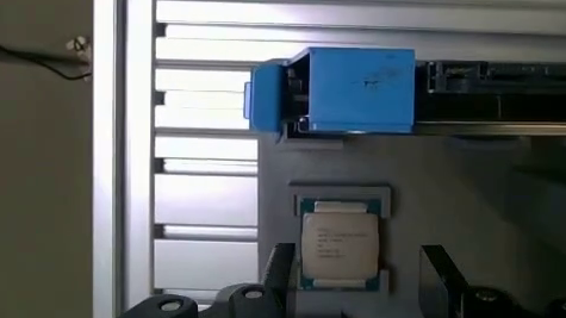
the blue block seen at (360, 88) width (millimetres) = 25
